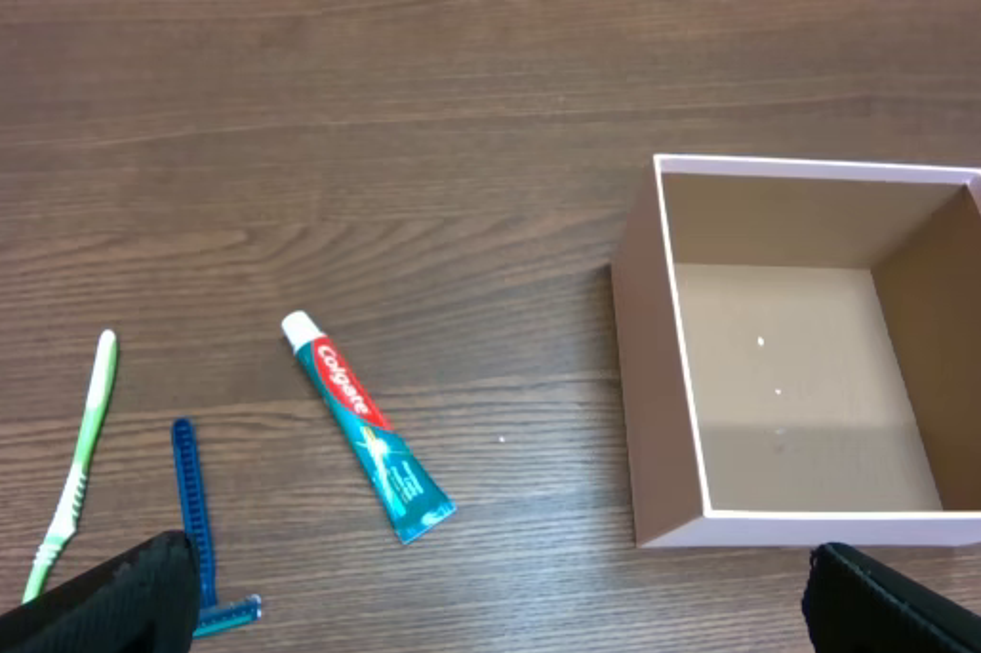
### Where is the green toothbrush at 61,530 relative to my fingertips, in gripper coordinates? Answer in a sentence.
Move 22.8 cm left, 15.1 cm down and 16.9 cm forward.

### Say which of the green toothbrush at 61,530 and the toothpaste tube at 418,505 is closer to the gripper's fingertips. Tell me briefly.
Nearer: the toothpaste tube

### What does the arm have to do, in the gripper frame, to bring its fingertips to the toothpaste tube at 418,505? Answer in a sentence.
In the gripper frame, the offset from the fingertips to the toothpaste tube at 418,505 is 4.6 cm left, 14.6 cm down and 18.3 cm forward.

